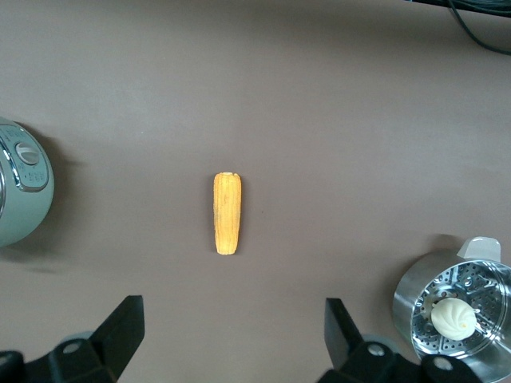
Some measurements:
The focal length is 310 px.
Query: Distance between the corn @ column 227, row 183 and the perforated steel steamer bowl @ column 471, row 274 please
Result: 0.524 m
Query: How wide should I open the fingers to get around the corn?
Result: 0.047 m
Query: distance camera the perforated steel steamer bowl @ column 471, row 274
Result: 0.620 m
